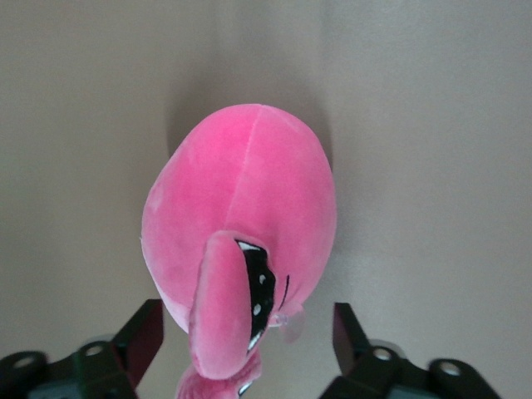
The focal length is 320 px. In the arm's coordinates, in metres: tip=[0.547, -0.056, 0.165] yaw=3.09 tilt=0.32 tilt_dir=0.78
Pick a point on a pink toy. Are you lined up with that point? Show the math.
Pink toy: at (242, 191)
Going straight down, the gripper lands at: (248, 324)
Offset right in the picture: about -0.011 m
Offset up in the picture: about 0.060 m
Picture right, in the arm's axes = (cos(yaw), sin(yaw)) = (cos(3.09), sin(3.09)) = (-0.999, 0.052)
Picture up, in the arm's axes = (-sin(yaw), cos(yaw)) = (-0.052, -0.999)
Move = offset right * picture right + offset up * picture up = -0.011 * (-0.999, 0.052) + 0.060 * (-0.052, -0.999) = (0.008, -0.061) m
New position = tip + move = (0.547, -0.056) + (0.008, -0.061) = (0.555, -0.117) m
Distance to move = sqrt(0.008^2 + (-0.061)^2) = 0.062 m
Lined up (within 0.02 m)? 0.062 >= 0.02, so no
